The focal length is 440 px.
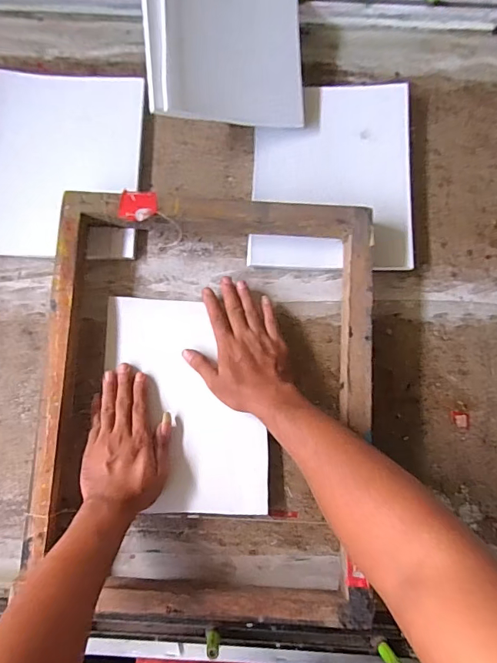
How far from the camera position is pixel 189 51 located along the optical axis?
58.0 cm

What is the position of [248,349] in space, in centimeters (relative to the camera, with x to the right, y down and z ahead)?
(-0.2, 2.5, 54.8)

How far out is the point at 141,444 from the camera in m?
0.512

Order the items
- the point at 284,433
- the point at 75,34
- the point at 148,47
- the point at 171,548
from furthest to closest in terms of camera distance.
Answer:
the point at 75,34 → the point at 148,47 → the point at 171,548 → the point at 284,433

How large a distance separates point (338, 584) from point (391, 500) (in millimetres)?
234

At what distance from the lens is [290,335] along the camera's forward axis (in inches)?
23.35

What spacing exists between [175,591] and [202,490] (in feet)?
0.378

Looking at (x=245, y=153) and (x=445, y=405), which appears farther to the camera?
(x=245, y=153)

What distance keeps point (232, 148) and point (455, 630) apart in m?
0.596

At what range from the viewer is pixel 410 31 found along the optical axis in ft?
2.223

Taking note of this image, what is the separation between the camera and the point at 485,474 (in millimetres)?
557

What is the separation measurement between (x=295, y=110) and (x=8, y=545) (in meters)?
0.684

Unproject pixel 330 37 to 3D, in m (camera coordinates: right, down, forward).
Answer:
(0.115, -0.421, 0.671)

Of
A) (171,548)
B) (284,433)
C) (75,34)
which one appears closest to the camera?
(284,433)

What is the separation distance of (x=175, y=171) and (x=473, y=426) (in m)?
0.525

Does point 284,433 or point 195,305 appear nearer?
point 284,433

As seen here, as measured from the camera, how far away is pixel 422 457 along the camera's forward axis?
1.848 ft

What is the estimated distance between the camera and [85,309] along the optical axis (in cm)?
58.4

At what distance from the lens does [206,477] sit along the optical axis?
0.540m

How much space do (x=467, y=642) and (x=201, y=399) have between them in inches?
14.61

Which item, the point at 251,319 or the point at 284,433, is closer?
the point at 284,433

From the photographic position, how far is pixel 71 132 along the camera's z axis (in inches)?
24.43

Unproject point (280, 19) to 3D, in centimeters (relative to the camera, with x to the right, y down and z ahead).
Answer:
(4.0, -41.8, 62.6)
